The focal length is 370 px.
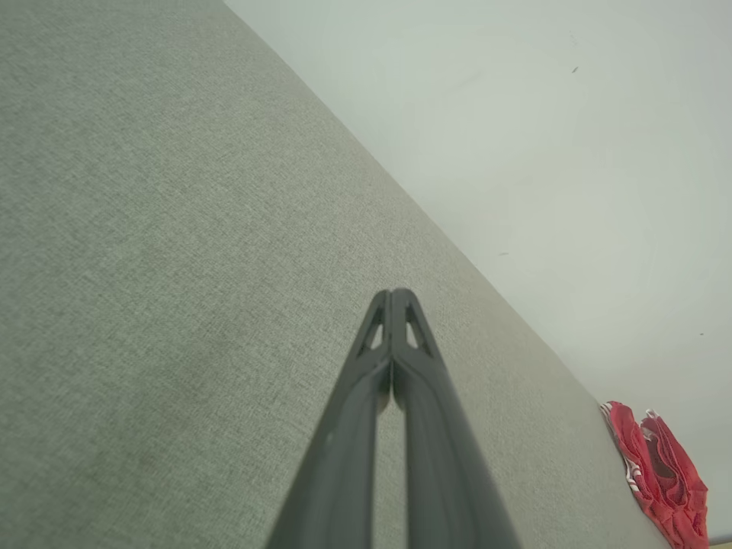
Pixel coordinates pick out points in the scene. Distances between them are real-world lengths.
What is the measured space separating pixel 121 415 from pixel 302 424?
82mm

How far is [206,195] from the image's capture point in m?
0.229

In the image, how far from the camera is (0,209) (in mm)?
152

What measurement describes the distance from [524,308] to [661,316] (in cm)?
26.4

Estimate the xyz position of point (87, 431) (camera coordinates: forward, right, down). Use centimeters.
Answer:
(13.4, -10.1, 5.7)

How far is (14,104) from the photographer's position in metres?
0.180

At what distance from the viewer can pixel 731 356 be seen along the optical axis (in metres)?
0.691

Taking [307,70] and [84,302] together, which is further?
[307,70]

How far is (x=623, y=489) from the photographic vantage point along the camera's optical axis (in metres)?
0.455

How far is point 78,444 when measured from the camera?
13.0 centimetres

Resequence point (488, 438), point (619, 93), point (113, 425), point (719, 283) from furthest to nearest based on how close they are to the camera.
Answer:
point (719, 283)
point (619, 93)
point (488, 438)
point (113, 425)

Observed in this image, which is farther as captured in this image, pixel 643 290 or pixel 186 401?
pixel 643 290

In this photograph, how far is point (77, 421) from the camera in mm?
134

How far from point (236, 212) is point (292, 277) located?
53 millimetres

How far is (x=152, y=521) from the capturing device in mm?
132

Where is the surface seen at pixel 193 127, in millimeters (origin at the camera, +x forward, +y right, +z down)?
(255, -115, -98)

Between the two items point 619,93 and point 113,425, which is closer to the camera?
point 113,425

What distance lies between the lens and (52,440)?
0.126 m

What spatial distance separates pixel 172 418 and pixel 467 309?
0.299 m

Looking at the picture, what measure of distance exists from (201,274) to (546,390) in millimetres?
411

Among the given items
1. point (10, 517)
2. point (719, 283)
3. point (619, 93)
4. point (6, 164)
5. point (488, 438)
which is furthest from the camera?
point (719, 283)

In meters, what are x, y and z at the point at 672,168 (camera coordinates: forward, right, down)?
(0.548, 0.480, -0.167)

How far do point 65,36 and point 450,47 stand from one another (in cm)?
46.8
